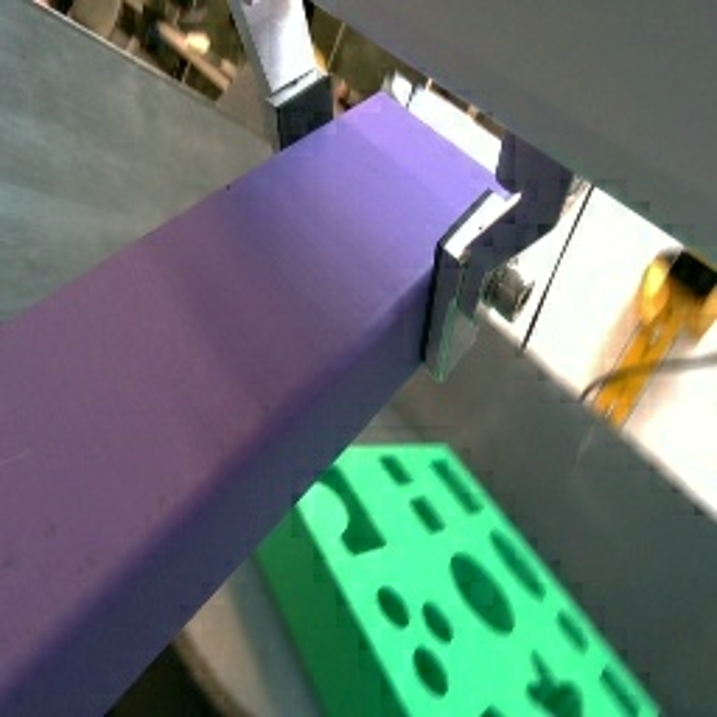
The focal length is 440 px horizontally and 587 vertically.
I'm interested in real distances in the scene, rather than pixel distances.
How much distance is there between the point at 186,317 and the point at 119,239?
34.0cm

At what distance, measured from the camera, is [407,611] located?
25.3 cm

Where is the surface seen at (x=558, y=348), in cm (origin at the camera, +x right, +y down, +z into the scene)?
(27.6, -1.0, 57.6)

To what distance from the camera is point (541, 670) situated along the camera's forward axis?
28.7 centimetres

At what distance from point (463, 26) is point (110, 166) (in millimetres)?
402

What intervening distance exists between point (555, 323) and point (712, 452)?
0.20 m

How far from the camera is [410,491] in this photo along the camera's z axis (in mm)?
352

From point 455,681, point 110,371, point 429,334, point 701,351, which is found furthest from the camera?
point 701,351

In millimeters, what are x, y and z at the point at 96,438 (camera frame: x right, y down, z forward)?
(-46, 11, 79)

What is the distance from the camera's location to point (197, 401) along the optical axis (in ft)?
0.28

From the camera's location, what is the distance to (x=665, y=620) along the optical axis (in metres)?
0.43

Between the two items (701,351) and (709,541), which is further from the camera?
(701,351)

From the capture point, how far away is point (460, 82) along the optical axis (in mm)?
71

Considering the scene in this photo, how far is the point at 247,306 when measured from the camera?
9.6 centimetres

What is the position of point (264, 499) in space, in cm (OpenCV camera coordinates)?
(-1.8, 2.2, 9.2)

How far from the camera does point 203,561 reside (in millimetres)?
85

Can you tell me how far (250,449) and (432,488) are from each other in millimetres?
314

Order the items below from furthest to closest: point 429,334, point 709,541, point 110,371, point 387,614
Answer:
point 709,541 → point 387,614 → point 429,334 → point 110,371

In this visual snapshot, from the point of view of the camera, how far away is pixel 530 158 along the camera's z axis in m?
0.09

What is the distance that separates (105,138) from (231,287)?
37.0 centimetres

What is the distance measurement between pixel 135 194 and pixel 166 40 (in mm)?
2739
